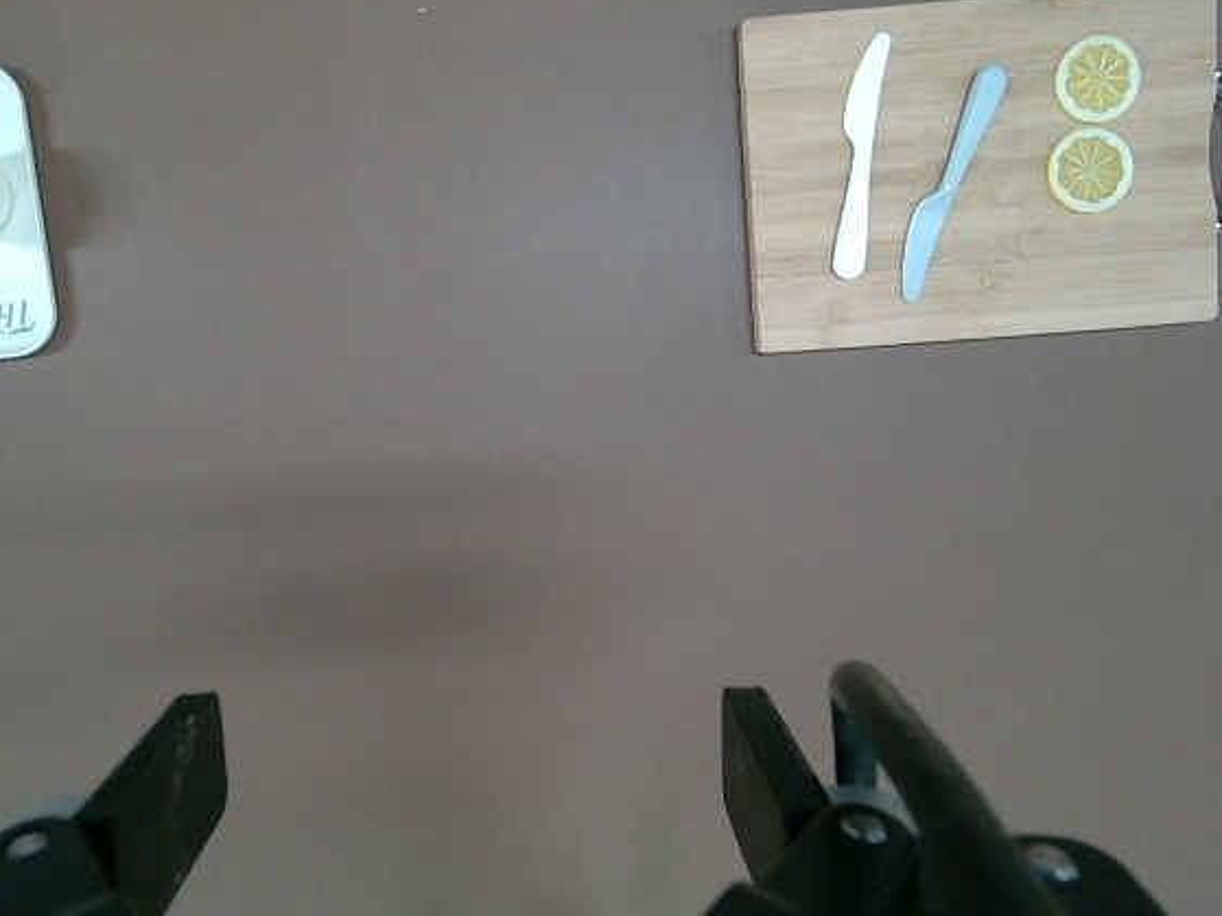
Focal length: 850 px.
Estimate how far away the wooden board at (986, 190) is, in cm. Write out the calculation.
Actual span ~ 23.6 cm
Endpoints: (973, 1), (997, 335)
Span in the image = sqrt((997 - 973)**2 + (335 - 1)**2) = 335 px
Distance = focal length * actual span / span in the image = 850 * 23.6 / 335 = 59.9 cm
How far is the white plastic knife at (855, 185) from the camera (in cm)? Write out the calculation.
Actual span ~ 17.0 cm
Endpoints: (845, 278), (872, 37)
Span in the image = sqrt((872 - 845)**2 + (278 - 37)**2) = 243 px
Distance = focal length * actual span / span in the image = 850 * 17.0 / 243 = 59.5 cm
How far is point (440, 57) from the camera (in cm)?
61.9
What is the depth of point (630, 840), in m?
0.66
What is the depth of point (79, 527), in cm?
65.4
